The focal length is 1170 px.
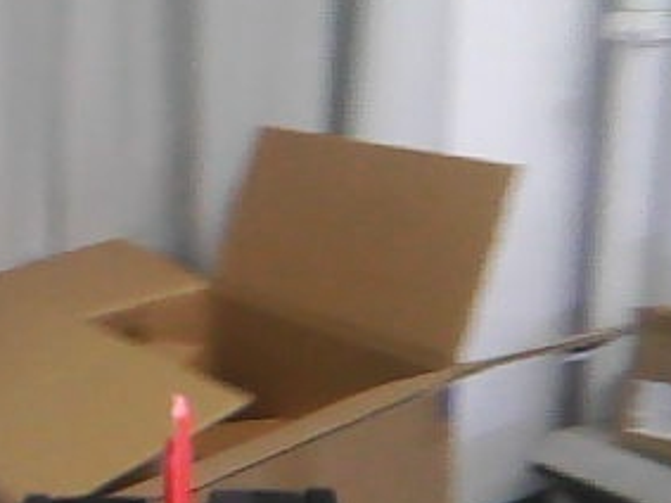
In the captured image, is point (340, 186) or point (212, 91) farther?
point (212, 91)

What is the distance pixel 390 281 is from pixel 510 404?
727mm

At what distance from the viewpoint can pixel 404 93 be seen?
5.750 feet

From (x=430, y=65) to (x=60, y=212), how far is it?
0.584 m

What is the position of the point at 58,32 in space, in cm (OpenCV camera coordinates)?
(-36.2, -28.9, 150.7)

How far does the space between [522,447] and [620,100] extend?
1.944ft

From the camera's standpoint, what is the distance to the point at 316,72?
1.666m

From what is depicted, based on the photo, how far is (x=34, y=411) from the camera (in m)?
1.081

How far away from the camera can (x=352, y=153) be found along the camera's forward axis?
1.401 metres

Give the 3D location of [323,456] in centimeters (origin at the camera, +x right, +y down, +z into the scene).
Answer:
(-1.1, 19.6, 111.9)

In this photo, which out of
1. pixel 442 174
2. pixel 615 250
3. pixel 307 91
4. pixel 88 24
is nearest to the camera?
pixel 442 174

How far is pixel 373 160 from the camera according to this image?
1.372 meters

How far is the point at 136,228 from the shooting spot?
65.08 inches

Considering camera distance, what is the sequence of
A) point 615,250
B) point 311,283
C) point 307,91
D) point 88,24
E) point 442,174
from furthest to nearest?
point 615,250 > point 307,91 > point 88,24 > point 311,283 > point 442,174

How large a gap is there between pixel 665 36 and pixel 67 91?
2.746ft

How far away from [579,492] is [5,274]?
0.845m

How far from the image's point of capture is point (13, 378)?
1.157 metres

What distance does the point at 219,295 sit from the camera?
1521 millimetres

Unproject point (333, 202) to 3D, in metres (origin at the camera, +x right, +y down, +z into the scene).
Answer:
(-0.003, -0.058, 1.409)

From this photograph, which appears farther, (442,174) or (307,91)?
(307,91)

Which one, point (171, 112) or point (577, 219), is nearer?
point (171, 112)

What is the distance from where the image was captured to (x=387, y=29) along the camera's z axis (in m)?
1.702

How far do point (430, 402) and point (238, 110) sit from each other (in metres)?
0.577
